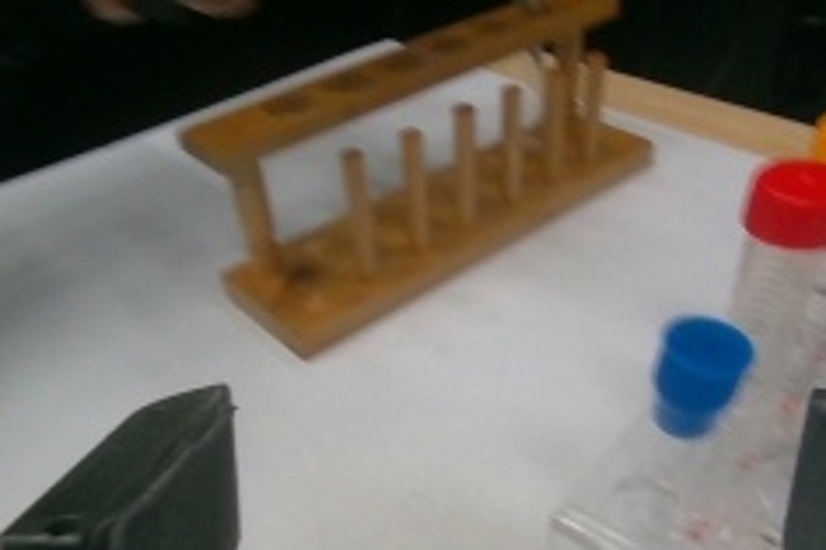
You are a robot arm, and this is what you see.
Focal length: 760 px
Query: Along whichever side is longest, how long is the blue cap at (708, 348)? Answer in a sentence.
Result: The actual length of the blue cap at (708, 348) is close to 21 mm.
Query: Tell me how wide the blue cap at (708, 348) is. Answer in a sentence.
Result: The blue cap at (708, 348) measures 14 mm across.
Query: What's the camera's distance to the blue cap at (708, 348)? Answer in a sentence.
Result: The camera is separated from the blue cap at (708, 348) by 136 mm.
